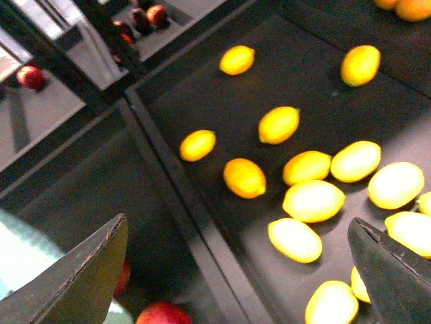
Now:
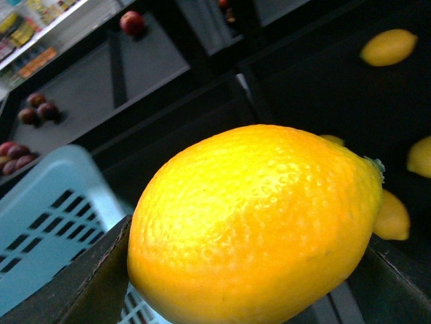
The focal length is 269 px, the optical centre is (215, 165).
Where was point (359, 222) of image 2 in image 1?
moved
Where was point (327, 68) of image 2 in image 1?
[200, 83]
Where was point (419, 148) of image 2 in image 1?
[263, 124]
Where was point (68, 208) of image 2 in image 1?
out of view
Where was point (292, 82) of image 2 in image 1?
[175, 99]
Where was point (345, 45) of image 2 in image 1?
[211, 64]
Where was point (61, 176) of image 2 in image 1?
out of view
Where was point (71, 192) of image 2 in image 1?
out of view
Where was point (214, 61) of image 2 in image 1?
[106, 94]
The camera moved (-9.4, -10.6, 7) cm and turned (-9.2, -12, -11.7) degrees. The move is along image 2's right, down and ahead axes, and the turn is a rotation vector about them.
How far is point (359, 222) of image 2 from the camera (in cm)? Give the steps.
Same point in image 1: it moved, so can't triangulate
Estimated depth ≈ 6.8 cm
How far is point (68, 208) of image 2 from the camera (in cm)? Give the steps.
Same point in image 1: out of view, so can't triangulate
Estimated depth ≈ 27.3 cm
